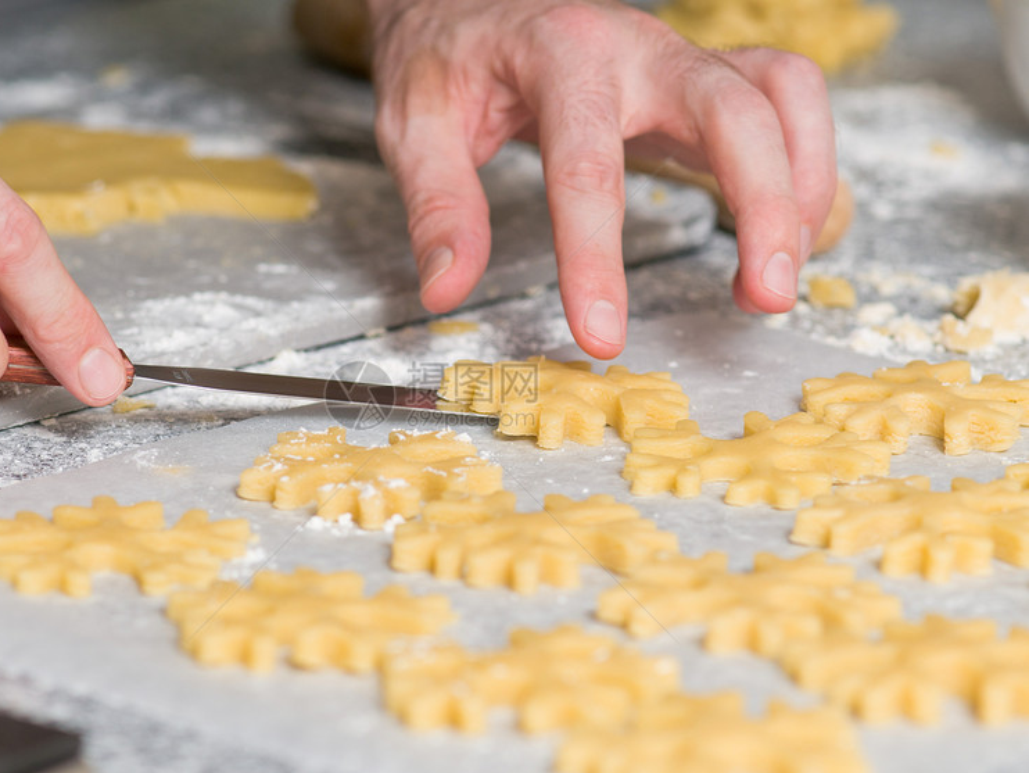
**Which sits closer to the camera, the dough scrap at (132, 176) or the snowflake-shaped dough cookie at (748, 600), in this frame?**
the snowflake-shaped dough cookie

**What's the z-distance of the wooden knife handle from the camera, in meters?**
0.585 m

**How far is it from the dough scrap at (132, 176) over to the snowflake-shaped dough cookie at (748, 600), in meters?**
0.398 m

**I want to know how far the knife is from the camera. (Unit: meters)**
0.599 m

